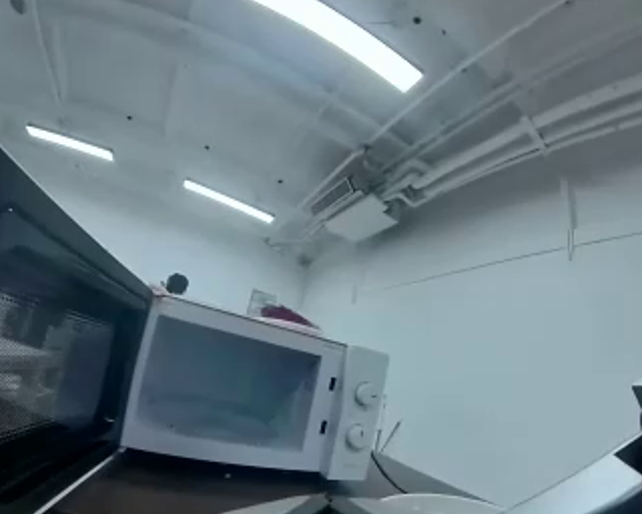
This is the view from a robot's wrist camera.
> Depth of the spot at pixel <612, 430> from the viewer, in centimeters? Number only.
103
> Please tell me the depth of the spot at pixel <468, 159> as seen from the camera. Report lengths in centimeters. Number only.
234
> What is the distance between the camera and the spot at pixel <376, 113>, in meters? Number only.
2.90
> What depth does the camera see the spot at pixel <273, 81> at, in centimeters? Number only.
284
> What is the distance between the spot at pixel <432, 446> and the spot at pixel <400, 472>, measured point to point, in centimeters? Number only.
175
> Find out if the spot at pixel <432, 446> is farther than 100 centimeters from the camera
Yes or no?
Yes.
